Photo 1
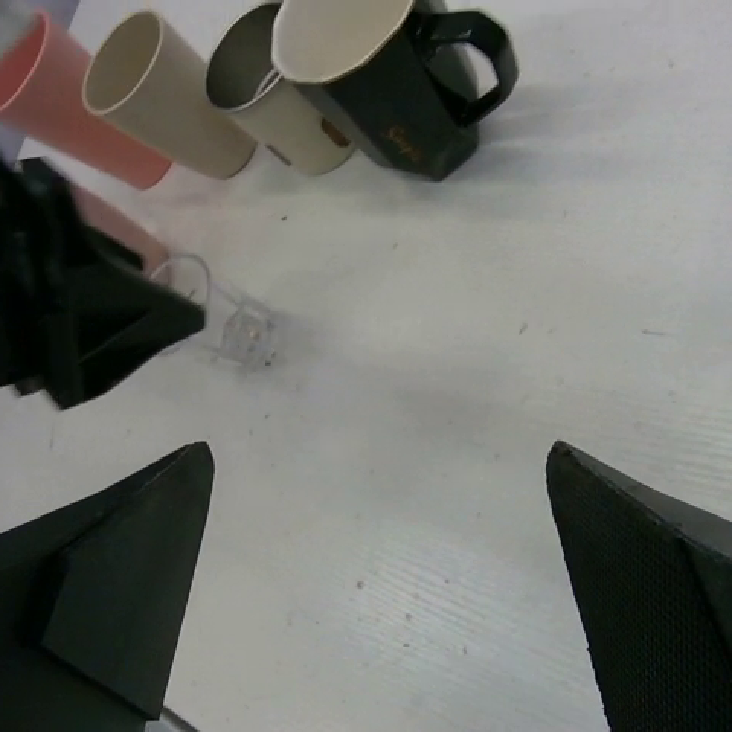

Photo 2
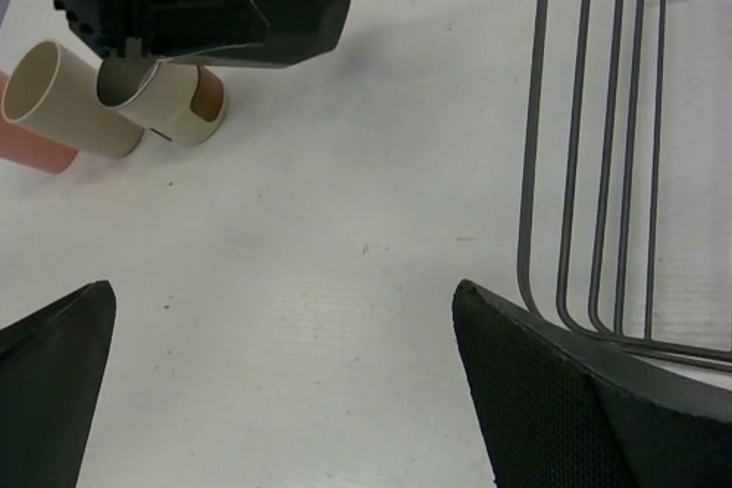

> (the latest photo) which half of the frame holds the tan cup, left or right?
left
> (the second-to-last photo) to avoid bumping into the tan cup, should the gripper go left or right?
right
